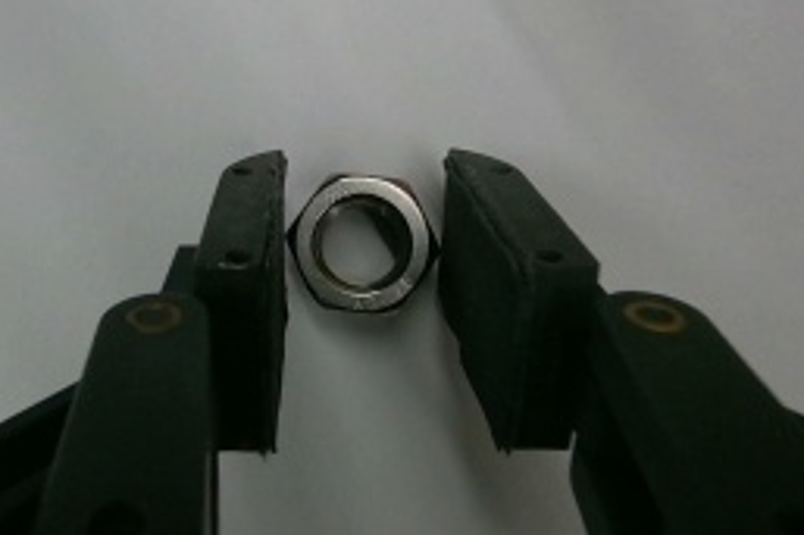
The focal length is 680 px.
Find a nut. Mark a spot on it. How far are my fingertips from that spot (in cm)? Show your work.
Where the fingertips would meet: at (361, 217), depth ~ 11.2 cm
Nut: at (376, 195), depth ~ 9.5 cm
Forward = object depth - fingertip depth = 9.5 - 11.2 = -1.7 cm
Right of the fingertips ~ 0.1 cm
Down from the fingertips ~ -0.4 cm
Total distance = sqrt(forward**2 + right**2 + down**2) = sqrt((-1.7)**2 + 0.1**2 + (-0.4)**2) = 1.7 cm
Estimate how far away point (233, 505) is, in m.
0.112
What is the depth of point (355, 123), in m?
0.120
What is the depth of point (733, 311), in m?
0.109
